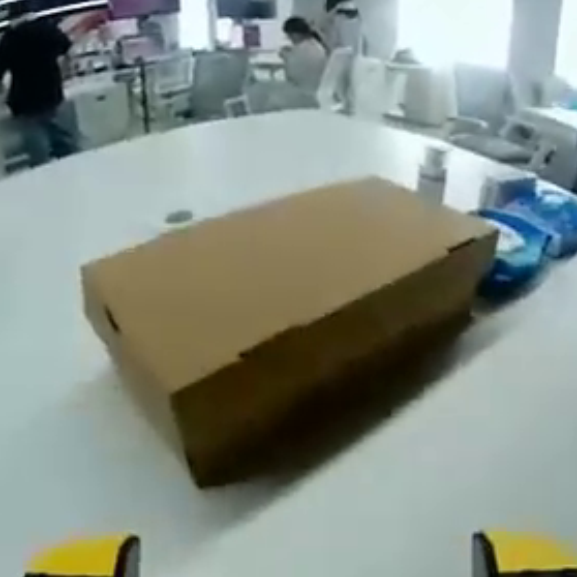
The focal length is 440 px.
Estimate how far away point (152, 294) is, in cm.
25.2
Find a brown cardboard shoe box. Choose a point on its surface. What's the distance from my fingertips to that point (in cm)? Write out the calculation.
Where the fingertips would meet: pixel (299, 513), depth ≈ 12.4 cm
Brown cardboard shoe box: pixel (284, 317), depth ≈ 23.6 cm
Forward = object depth - fingertip depth = 23.6 - 12.4 = 11.2 cm
Right of the fingertips ≈ -1.0 cm
Down from the fingertips ≈ -6.5 cm
Distance = √(forward² + right² + down²) = √(11.2² + (-1.0)² + (-6.5)²) = 13.0 cm
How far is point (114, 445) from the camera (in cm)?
27.5
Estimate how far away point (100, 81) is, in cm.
264.0
